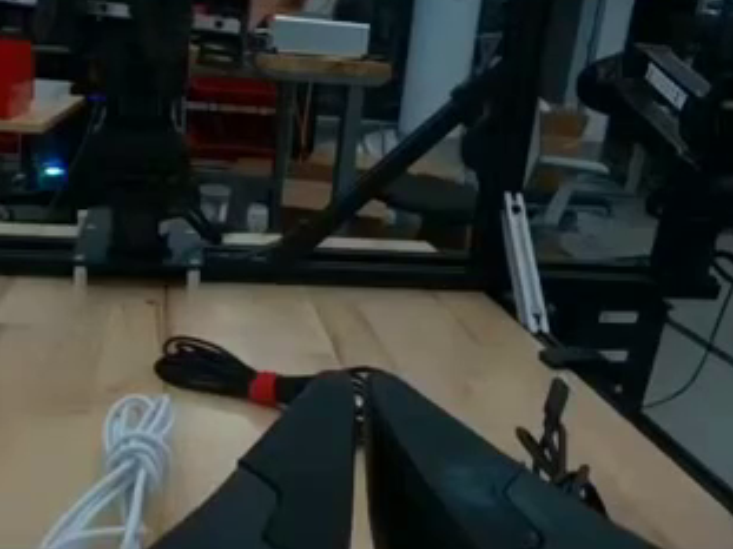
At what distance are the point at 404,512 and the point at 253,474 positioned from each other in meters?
0.021

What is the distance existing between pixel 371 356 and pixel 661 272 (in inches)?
15.73

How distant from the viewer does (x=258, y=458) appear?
0.077 meters

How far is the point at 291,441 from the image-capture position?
81mm

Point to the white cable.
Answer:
[119,477]

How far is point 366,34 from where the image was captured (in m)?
2.246

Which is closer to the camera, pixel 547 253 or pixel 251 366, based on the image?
pixel 251 366

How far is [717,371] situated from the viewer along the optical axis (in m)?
2.891

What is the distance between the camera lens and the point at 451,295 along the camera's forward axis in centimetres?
79.6

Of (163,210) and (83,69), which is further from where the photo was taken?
(163,210)

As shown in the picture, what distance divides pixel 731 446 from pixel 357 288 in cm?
195.8

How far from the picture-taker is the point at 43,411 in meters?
0.482

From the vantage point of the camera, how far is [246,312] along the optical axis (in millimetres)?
689

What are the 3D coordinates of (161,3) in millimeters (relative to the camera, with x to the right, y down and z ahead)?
(-143, -188, 520)

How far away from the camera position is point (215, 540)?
0.196 feet

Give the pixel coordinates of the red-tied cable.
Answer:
(248, 375)

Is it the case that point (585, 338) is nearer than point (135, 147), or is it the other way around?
point (135, 147)

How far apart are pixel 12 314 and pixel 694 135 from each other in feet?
2.110

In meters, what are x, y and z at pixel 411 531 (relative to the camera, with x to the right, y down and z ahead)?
(0.005, 0.028, 0.083)
